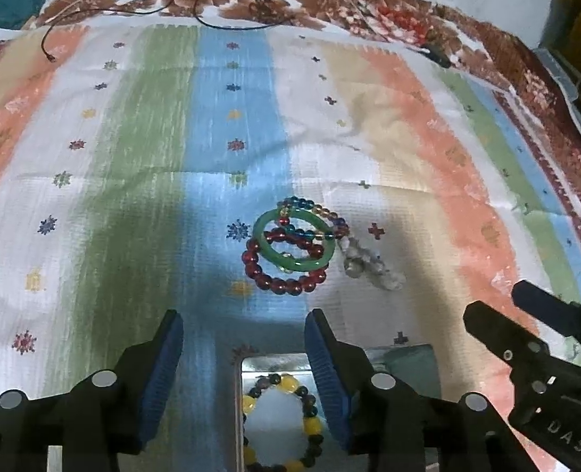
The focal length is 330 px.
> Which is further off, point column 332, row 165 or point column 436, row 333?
point column 332, row 165
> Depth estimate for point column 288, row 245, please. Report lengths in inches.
12.2 inches
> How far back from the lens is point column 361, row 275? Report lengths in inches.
12.2 inches
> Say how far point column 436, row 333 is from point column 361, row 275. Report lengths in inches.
3.9 inches
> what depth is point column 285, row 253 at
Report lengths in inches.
12.0 inches
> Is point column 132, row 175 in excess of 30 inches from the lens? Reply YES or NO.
NO
